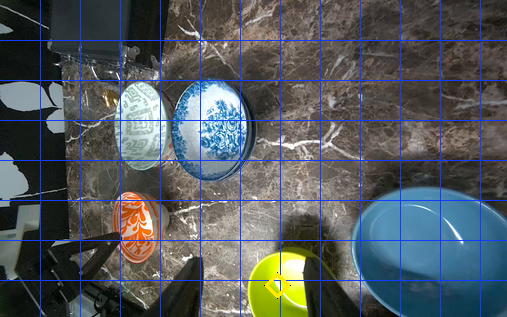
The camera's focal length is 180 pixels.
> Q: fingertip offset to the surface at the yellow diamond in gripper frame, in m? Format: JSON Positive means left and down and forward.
{"left_m": -0.035, "down_m": 0.163, "forward_m": 0.087}
